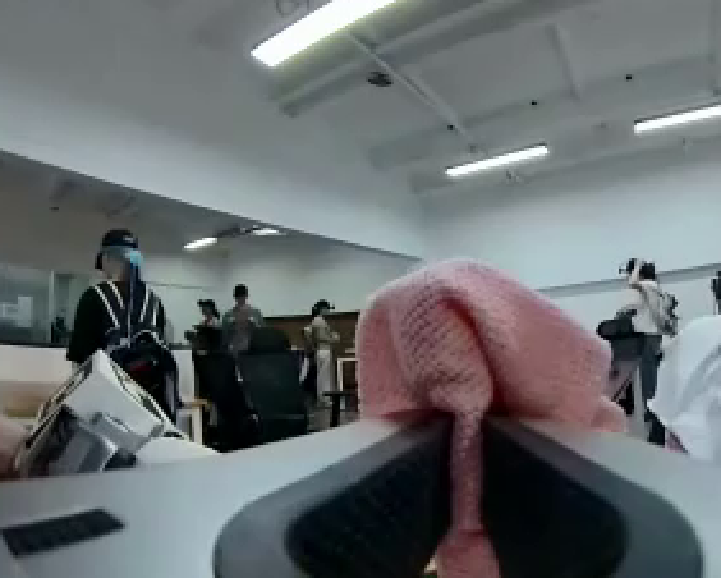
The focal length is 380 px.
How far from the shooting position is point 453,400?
10.2 centimetres

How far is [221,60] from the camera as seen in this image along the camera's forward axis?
3.366m

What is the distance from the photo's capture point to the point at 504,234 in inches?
200.38

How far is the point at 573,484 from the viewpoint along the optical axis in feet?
0.212

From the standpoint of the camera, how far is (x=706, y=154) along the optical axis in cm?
326.4

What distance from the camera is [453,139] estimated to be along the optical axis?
4493 mm

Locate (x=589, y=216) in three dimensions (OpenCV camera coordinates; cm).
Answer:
(291.8, -89.3, 431.6)

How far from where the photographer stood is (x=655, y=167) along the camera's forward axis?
371.3cm

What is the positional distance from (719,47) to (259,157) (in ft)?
15.737

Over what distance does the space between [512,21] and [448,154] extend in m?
2.266

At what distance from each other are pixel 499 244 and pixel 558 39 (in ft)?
9.813

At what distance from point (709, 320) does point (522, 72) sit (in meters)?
3.276

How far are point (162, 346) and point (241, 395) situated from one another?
1.260 metres

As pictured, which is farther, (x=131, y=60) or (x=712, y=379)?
(x=131, y=60)

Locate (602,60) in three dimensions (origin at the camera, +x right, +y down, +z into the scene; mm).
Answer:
(2245, -2212, 2804)

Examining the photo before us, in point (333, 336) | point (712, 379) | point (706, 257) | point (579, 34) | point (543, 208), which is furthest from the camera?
point (333, 336)

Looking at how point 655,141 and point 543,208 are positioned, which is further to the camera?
point 543,208

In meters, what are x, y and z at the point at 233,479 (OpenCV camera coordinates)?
(-0.024, 0.035, 0.072)

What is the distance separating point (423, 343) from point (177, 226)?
5.920 metres

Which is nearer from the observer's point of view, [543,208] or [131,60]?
[131,60]

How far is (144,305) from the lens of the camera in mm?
1574

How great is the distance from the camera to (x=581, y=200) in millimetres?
4372

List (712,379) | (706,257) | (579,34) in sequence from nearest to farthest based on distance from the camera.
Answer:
(712,379)
(579,34)
(706,257)
